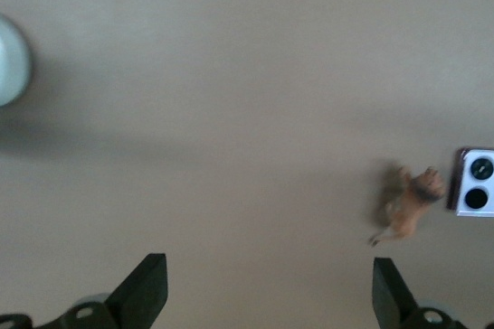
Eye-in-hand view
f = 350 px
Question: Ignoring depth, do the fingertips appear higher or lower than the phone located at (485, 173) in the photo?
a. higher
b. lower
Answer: b

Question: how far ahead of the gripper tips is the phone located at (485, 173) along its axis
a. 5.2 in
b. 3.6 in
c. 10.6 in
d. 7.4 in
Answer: c

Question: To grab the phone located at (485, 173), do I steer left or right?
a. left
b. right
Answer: b

